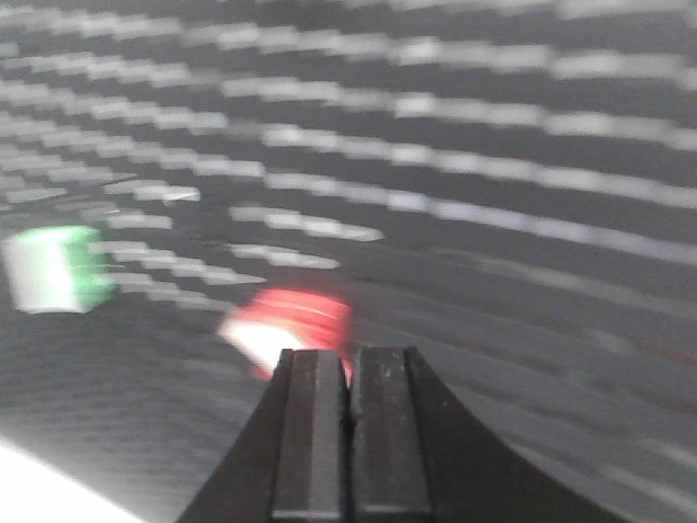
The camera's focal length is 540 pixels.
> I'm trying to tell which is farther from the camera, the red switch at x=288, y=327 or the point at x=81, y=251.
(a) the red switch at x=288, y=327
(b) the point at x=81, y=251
(b) the point at x=81, y=251
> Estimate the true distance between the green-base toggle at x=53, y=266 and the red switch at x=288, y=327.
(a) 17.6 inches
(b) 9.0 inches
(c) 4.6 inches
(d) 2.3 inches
(c) 4.6 inches
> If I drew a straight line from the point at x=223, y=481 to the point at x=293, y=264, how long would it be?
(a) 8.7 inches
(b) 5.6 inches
(b) 5.6 inches
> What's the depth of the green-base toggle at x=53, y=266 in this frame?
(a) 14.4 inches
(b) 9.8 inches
(b) 9.8 inches
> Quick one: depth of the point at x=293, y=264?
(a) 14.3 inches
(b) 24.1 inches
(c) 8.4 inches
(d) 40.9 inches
(c) 8.4 inches
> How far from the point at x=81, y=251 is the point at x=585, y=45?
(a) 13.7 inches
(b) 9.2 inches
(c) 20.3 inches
(b) 9.2 inches
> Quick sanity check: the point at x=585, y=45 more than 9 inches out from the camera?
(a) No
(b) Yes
(a) No
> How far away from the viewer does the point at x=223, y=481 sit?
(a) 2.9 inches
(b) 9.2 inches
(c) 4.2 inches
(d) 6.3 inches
(a) 2.9 inches
